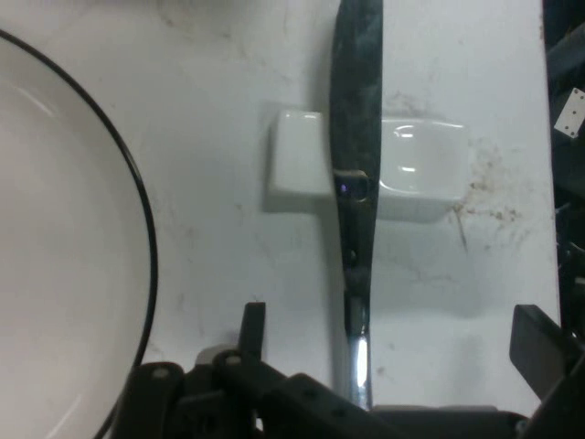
Q: What's the depth to the surface at x=359, y=380? (Unit: centimetres)
A: 20.6 centimetres
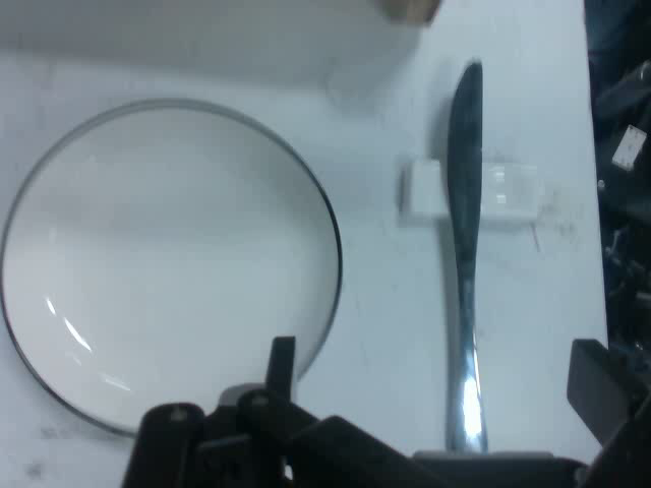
Q: What's the depth to the surface at x=40, y=219? (Unit: centimetres)
A: 33.6 centimetres
